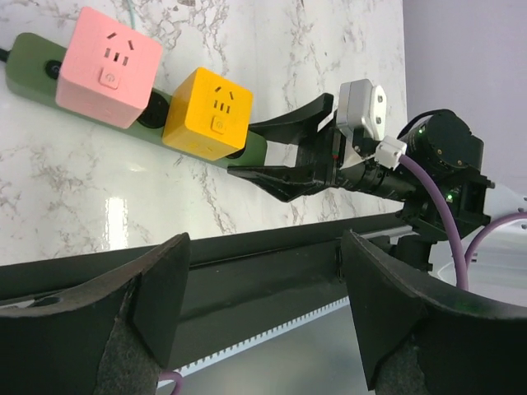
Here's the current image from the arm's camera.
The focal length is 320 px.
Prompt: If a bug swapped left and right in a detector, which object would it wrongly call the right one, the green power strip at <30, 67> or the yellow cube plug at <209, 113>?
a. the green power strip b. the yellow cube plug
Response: a

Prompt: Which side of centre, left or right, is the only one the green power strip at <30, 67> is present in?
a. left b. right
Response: a

